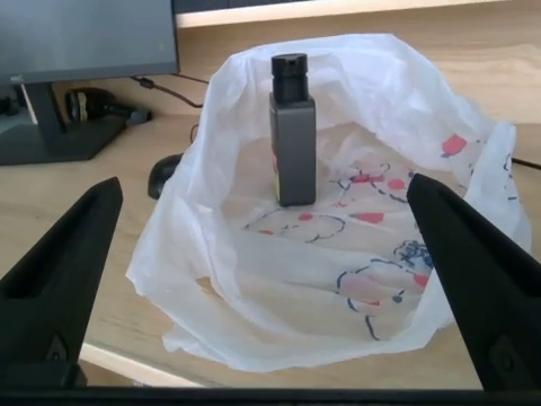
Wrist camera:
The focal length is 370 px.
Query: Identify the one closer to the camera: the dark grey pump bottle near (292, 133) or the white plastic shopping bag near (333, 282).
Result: It looks like the white plastic shopping bag is nearer.
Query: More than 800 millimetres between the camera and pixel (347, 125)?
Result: nope
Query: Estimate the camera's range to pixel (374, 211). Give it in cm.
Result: I'd estimate 35.3 centimetres.
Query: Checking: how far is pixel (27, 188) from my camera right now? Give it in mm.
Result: It's roughly 456 millimetres from the lens.
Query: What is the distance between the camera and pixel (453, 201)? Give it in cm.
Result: Roughly 10.7 centimetres.
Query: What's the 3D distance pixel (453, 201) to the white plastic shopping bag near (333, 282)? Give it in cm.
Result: Estimated: 16.6 centimetres.
